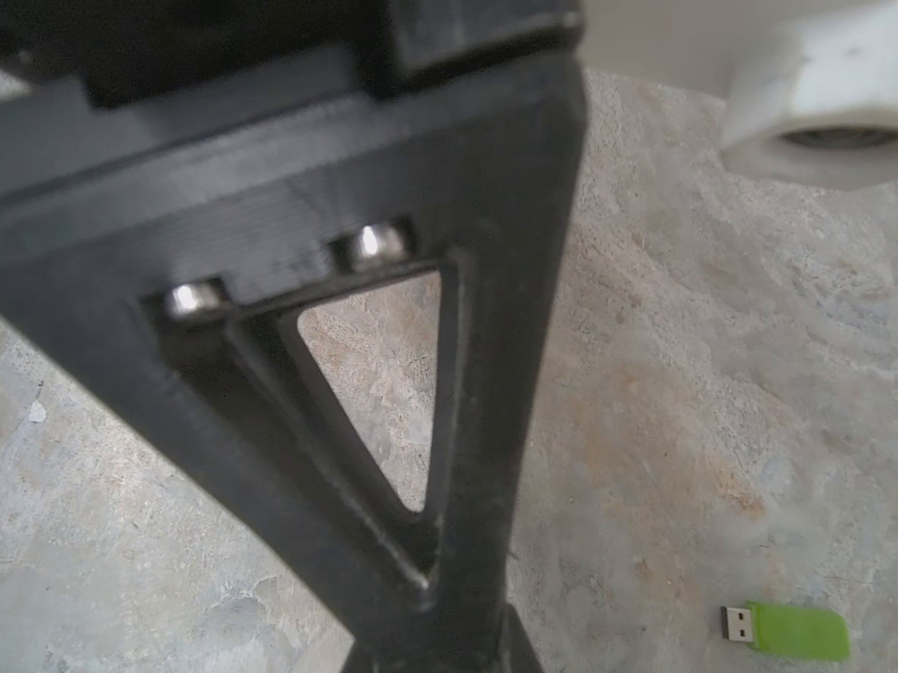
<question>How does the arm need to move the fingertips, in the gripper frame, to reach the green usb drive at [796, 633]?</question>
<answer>15.2 cm to the right, 11.0 cm down and 7.7 cm forward, relative to the hand.</answer>
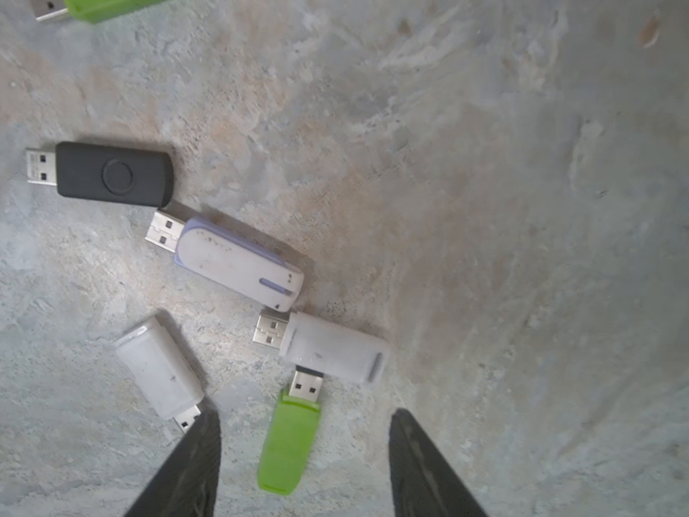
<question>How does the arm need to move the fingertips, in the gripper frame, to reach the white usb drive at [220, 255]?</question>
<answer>3.2 cm to the left, 2.1 cm up and 5.0 cm forward, relative to the hand.</answer>
